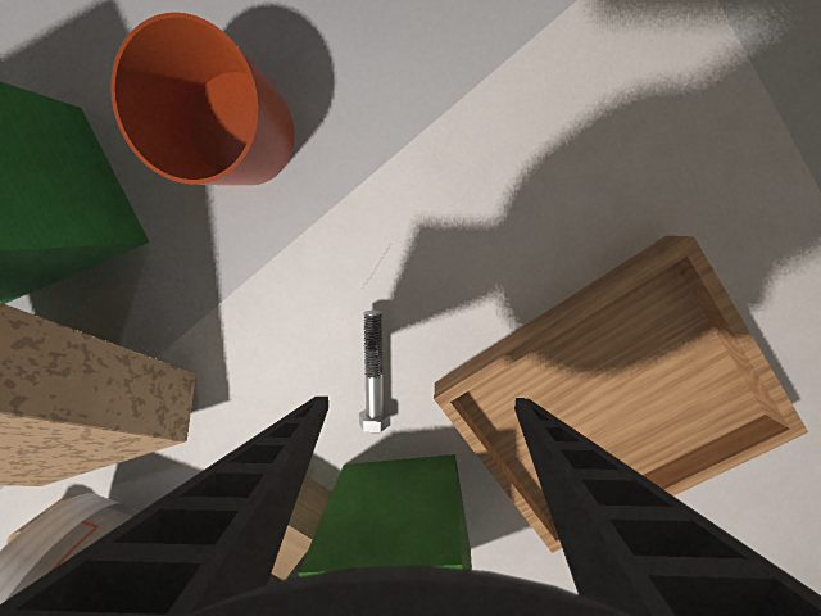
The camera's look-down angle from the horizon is 76°.
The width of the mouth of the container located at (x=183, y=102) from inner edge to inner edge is 4 centimetres.
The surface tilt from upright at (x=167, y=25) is 5°.
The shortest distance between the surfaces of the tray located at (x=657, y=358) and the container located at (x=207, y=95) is 11 centimetres.
